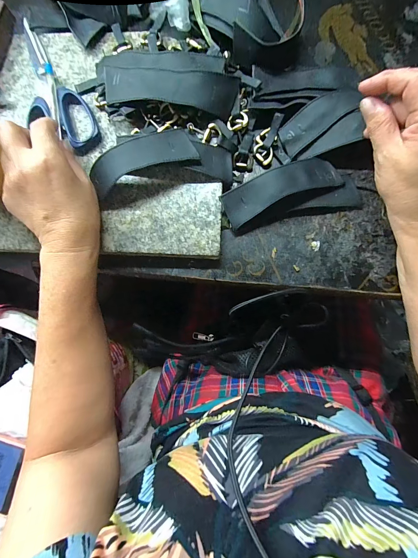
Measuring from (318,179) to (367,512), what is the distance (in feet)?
0.940

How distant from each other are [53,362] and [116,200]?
18.0 cm

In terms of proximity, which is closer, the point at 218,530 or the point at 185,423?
the point at 218,530

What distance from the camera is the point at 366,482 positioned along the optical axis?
0.620 feet

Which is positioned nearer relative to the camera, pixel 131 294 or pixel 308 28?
pixel 308 28

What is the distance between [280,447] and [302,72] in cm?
40.8

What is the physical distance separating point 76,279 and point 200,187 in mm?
162

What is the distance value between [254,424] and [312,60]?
1.444 ft

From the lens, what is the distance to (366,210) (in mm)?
288

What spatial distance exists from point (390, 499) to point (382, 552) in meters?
0.036

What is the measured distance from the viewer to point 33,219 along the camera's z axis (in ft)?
0.796

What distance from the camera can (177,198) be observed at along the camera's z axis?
11.29 inches

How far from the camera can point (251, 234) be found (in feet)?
0.970

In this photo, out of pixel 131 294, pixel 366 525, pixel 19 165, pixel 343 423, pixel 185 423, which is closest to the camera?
pixel 366 525

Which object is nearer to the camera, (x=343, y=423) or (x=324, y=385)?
(x=343, y=423)

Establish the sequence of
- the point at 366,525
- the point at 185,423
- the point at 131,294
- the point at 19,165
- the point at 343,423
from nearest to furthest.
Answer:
the point at 366,525
the point at 19,165
the point at 343,423
the point at 185,423
the point at 131,294

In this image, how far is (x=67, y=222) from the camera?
240 millimetres

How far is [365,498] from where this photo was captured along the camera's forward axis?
18.0 cm

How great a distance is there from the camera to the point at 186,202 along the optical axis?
286 mm

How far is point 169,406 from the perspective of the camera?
0.381 m

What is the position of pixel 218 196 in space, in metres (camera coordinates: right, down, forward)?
(0.011, -0.092, 0.284)

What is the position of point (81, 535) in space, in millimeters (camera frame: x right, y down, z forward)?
(-93, 187, 187)

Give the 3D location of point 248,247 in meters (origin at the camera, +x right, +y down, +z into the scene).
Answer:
(0.045, -0.036, 0.295)
